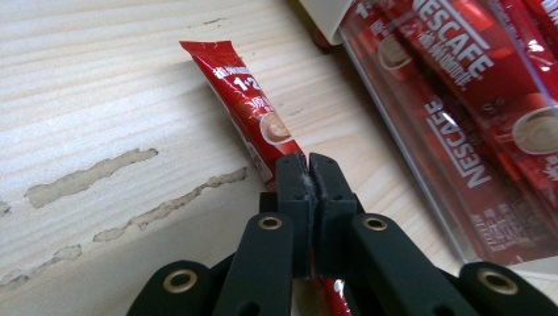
Query: Is there a single red Nescafe coffee stick in view? (yes/no)
Result: Yes.
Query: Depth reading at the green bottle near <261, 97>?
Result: Green bottle not visible.
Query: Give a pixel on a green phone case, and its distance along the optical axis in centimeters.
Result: No green phone case in view.
